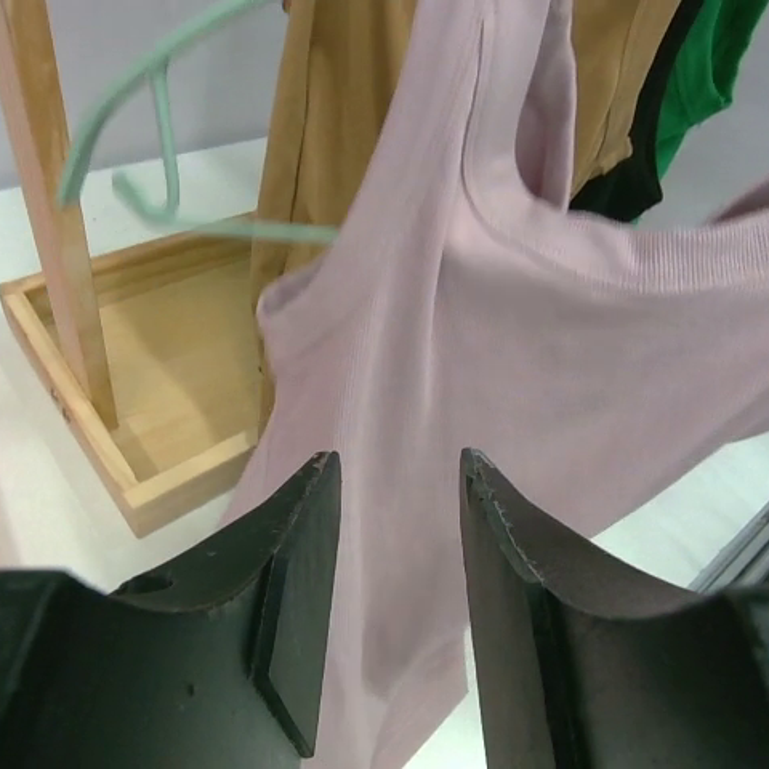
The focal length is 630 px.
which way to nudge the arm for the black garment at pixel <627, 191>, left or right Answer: right
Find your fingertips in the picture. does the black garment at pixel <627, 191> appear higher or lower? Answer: higher
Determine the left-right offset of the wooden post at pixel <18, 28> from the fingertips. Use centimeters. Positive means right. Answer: -16
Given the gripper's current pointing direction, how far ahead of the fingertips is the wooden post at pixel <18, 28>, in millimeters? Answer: 198
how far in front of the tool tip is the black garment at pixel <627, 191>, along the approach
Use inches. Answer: 14
